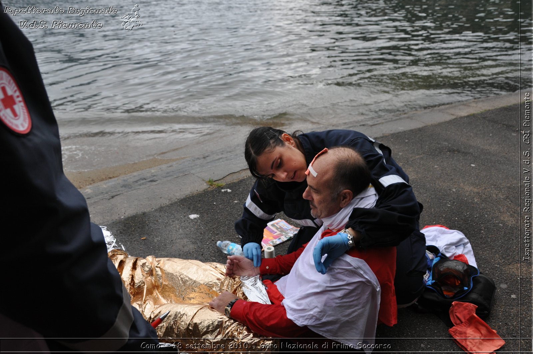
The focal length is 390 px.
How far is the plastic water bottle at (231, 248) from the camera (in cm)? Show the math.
Edges: (216, 243), (243, 253)
Real size ≈ 21.6 cm
Size in pixels = √((243 − 216)² + (253 − 243)²) = 29 px
Distance = focal length × real size ÷ size in pixels = 390 × 21.6 ÷ 29 = 290.5 cm
